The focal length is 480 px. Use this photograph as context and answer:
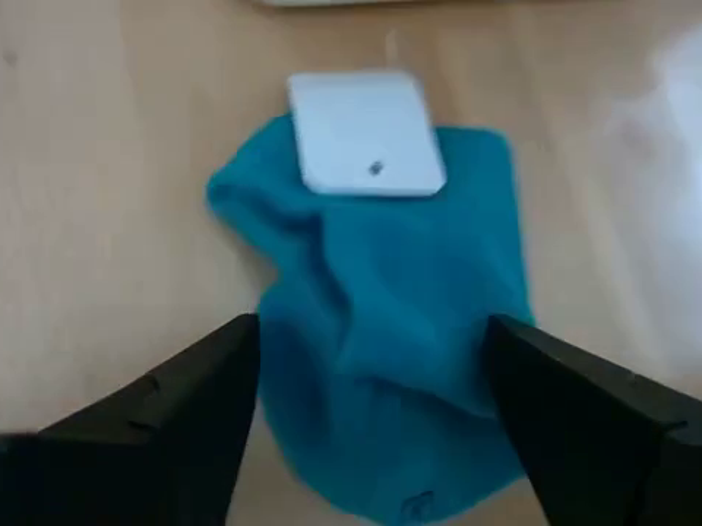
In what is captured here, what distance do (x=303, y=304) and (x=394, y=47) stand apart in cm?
9.4

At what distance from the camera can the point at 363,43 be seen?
0.149 metres

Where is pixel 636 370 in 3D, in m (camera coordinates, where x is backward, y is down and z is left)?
(-0.154, 0.034, -0.091)

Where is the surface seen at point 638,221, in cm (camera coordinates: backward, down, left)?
(-17.0, -1.5, -10.1)

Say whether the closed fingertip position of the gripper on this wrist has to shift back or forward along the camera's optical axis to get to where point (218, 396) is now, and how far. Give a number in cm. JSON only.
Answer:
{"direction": "back", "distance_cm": 3.1}

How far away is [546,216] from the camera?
0.516 ft

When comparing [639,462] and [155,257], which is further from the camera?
[155,257]

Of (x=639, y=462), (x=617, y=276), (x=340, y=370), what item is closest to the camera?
(x=639, y=462)

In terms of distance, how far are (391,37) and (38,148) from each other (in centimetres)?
10.8

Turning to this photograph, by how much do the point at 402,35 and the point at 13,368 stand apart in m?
0.144

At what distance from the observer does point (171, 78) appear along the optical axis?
12.7cm

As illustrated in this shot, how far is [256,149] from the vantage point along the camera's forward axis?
0.385 feet

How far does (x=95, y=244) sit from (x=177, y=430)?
67 millimetres

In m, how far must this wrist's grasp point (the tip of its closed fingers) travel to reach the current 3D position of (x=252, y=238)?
0.038

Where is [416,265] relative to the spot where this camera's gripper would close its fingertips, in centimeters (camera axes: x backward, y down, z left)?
(0.0, -1.8, -0.9)

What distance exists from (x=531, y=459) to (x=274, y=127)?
0.095m

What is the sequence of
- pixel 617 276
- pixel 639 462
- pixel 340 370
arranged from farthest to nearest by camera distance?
1. pixel 617 276
2. pixel 340 370
3. pixel 639 462

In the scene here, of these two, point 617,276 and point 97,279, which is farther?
point 617,276

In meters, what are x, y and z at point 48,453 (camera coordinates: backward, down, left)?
(-0.037, 0.016, 0.025)

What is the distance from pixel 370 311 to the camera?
10.2cm

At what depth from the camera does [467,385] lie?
107 mm

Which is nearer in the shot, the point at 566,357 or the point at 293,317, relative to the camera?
the point at 566,357

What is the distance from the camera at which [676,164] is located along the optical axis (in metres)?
0.184

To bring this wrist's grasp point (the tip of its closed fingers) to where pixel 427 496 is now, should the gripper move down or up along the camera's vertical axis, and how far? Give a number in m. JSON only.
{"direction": "down", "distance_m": 0.036}

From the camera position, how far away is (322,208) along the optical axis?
10.9 centimetres

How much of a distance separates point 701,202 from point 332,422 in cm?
16.8

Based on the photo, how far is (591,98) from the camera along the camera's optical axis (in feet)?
0.580
